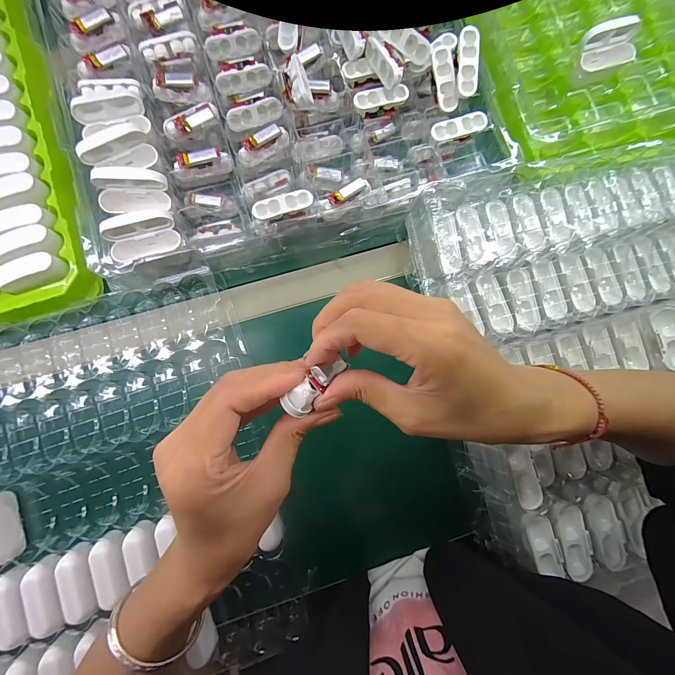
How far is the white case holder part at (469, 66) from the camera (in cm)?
32.3
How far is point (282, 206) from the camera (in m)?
0.318
